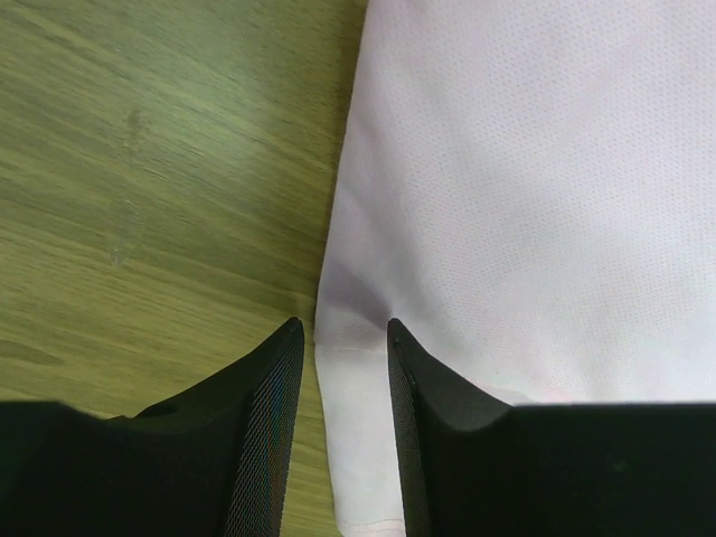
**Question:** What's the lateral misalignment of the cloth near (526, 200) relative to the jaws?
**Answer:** Right 5.8 cm.

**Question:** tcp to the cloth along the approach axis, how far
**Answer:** Approx. 2.3 cm.

